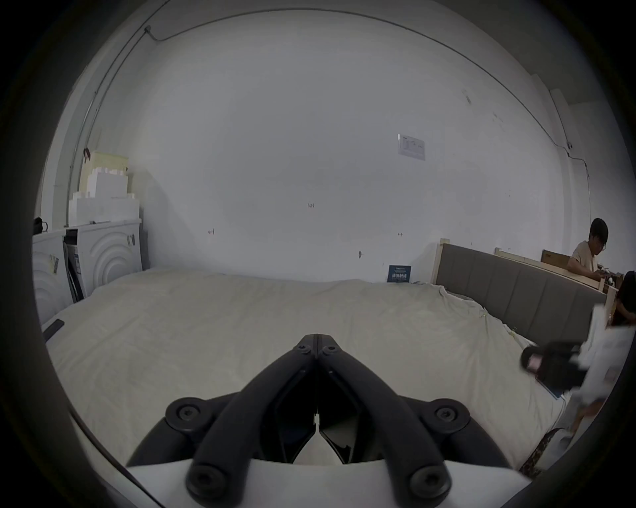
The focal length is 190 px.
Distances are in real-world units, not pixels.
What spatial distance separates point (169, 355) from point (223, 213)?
930 millimetres

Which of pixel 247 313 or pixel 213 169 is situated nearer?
pixel 247 313

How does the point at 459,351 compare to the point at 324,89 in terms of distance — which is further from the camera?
the point at 324,89

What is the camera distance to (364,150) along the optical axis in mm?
1069

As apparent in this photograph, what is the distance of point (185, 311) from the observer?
580 mm

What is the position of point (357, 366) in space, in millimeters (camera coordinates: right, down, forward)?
(17, 51, 73)

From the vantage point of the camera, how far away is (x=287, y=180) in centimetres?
107.7

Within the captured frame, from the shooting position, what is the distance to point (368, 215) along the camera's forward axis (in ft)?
3.779

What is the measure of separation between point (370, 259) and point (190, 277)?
44.19 inches

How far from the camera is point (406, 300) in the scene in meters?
0.882

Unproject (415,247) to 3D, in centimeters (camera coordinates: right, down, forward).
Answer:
(68.8, -5.2, 121.5)

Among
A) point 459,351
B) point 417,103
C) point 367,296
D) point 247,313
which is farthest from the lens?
point 417,103

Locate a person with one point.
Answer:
[588,255]

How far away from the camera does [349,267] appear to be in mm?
1204

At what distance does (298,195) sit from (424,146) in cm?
99.5

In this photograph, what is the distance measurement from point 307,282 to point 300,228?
1.079 ft

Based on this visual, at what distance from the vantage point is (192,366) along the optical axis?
345 millimetres

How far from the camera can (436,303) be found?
82.3 cm
